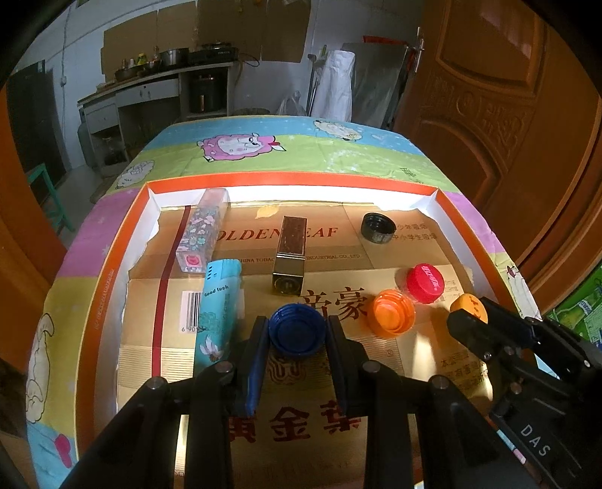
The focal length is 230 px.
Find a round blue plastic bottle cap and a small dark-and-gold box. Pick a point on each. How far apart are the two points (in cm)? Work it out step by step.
Round blue plastic bottle cap: at (297, 328), depth ≈ 12.7 cm
Small dark-and-gold box: at (289, 263), depth ≈ 13.5 cm
Difference across the image ≈ 3.7 cm
Depth difference = 13.5 - 12.7 = 0.8 cm
Distance = √(difference across the image² + depth difference²) = √(3.7² + 0.8²) = 3.8 cm
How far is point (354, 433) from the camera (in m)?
0.099
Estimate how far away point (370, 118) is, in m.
1.205
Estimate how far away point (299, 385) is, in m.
0.113
